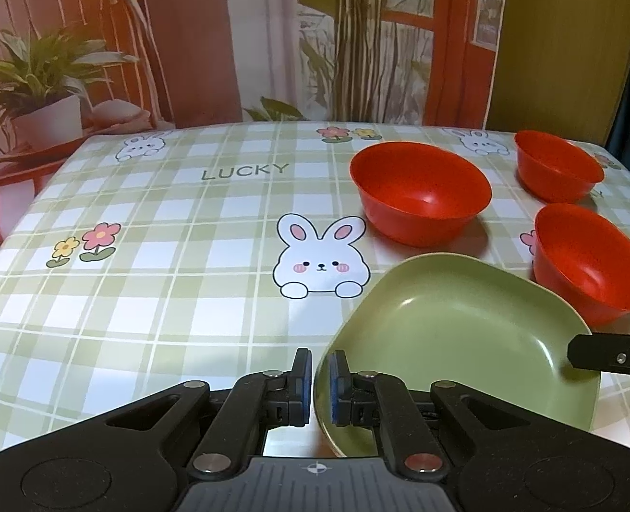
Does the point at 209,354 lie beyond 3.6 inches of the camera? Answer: Yes
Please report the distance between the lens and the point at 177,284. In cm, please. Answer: 26.3 centimeters
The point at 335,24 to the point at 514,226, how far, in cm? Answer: 35.5 centimeters
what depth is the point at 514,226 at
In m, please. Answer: 0.313 meters
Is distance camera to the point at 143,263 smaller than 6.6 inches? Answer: No
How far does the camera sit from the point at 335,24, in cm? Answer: 42.5 centimeters
